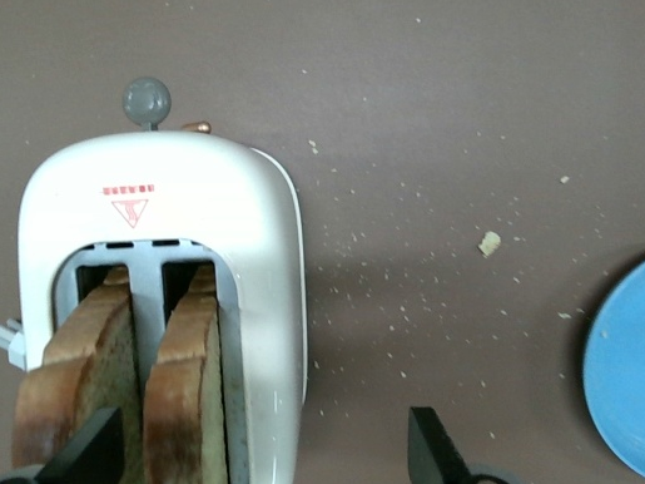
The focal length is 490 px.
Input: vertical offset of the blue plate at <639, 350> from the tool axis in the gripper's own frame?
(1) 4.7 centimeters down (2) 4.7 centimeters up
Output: 1
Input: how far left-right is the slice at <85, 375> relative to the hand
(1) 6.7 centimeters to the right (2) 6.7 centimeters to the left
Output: 2
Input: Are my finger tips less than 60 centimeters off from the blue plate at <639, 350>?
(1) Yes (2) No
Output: 1
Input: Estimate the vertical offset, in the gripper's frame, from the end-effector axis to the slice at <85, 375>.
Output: 1.0 centimeters up
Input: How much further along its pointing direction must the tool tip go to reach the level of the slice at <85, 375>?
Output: 1.2 centimeters
